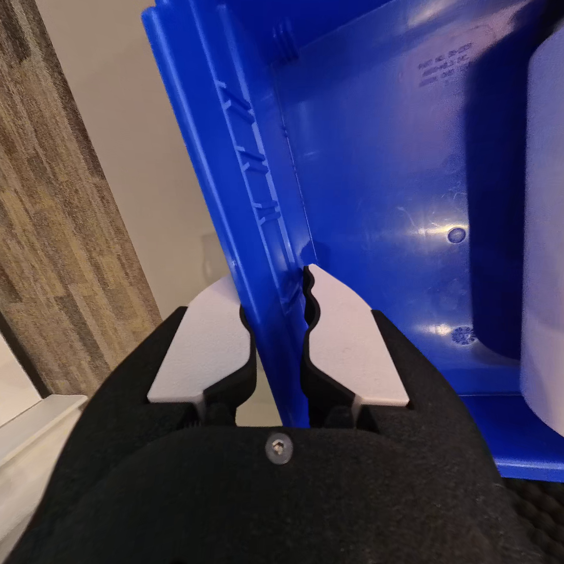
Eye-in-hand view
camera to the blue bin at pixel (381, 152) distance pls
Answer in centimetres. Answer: Roughly 14.6cm.
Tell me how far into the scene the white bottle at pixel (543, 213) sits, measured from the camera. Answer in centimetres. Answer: Depth: 10.8cm.
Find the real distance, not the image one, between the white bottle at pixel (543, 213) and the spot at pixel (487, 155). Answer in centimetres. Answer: The distance is about 4.6cm.
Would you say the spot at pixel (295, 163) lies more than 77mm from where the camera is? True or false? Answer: True.
